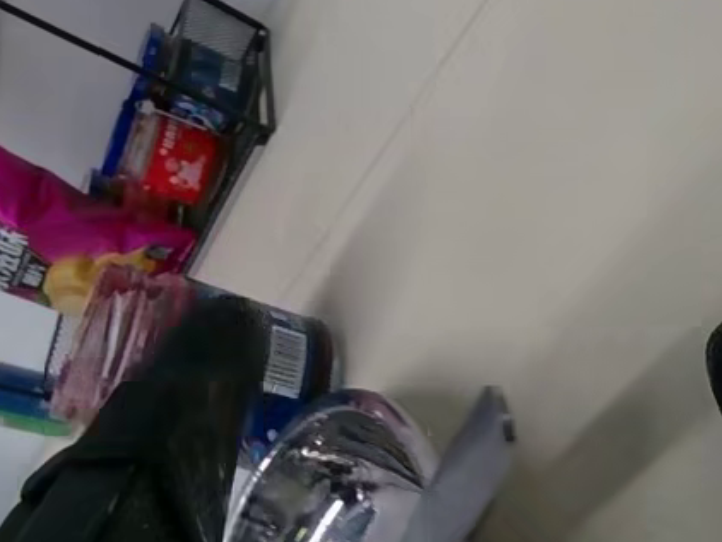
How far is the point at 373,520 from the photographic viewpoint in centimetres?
18.3

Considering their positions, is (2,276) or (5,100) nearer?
(2,276)

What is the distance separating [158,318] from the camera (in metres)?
0.223

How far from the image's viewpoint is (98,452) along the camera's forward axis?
68mm

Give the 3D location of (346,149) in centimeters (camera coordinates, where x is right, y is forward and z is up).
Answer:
(-0.6, 32.1, 5.6)

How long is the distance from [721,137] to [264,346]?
0.329ft

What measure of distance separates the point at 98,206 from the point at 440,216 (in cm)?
40.3

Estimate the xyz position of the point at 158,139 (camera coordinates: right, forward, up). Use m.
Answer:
(-0.146, 0.509, 0.095)

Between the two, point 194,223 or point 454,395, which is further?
point 194,223

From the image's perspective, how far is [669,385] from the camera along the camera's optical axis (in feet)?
0.395

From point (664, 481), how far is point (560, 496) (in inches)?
0.98

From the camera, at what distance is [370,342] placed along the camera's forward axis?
23.4 centimetres

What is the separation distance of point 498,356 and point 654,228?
0.050 m

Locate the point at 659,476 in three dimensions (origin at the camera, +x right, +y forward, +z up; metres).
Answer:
(0.053, 0.115, -0.037)

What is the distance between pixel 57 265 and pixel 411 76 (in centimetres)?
36.1

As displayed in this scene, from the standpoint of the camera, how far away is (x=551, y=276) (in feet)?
0.529

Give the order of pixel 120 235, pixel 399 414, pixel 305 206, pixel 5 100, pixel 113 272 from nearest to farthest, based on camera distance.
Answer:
pixel 399 414
pixel 113 272
pixel 305 206
pixel 120 235
pixel 5 100

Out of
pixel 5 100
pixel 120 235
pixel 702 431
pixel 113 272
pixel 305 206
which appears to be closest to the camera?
pixel 702 431

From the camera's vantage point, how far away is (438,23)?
27.7cm

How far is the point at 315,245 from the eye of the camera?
31.4cm

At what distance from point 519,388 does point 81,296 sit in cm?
47.8

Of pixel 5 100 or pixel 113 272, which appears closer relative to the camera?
pixel 113 272

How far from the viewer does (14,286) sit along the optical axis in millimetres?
549
